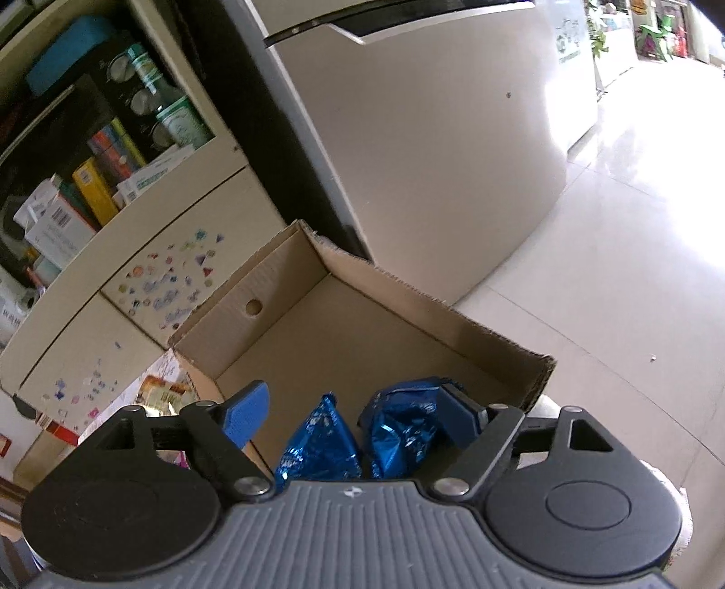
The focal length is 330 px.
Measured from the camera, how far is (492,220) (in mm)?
590

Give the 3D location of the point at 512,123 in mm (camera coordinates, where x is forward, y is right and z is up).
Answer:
(487, 285, 331)

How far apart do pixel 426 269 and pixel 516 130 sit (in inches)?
12.55

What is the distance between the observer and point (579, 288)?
0.60 m

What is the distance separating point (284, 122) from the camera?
0.42 m

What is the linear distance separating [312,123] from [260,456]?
349 millimetres

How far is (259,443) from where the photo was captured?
11.64 inches

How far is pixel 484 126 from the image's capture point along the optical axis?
0.46 metres

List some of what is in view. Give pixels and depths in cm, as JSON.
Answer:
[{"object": "open cardboard box", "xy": [345, 335], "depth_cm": 34.2}, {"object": "fridge", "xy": [431, 135], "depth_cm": 41.4}]

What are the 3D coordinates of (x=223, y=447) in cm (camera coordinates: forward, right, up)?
(6.8, -3.0, -3.2)

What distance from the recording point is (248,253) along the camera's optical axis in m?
0.48

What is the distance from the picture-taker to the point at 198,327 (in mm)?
327

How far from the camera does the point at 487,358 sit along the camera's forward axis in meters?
0.24

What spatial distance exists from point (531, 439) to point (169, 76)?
1.685 feet

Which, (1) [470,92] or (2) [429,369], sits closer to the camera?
(2) [429,369]

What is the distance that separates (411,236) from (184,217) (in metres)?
0.33

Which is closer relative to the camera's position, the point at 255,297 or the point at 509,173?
the point at 255,297

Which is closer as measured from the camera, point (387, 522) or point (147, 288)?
point (387, 522)
